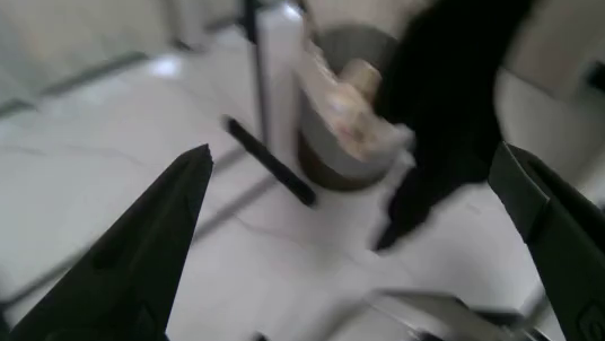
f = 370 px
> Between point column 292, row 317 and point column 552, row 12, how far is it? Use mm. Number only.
1332
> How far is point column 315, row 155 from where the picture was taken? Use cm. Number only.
93.2
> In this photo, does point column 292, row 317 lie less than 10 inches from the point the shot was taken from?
no
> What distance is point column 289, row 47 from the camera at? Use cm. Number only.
145.9
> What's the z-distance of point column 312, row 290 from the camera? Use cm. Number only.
90.4
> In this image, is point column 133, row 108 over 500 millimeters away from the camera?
yes
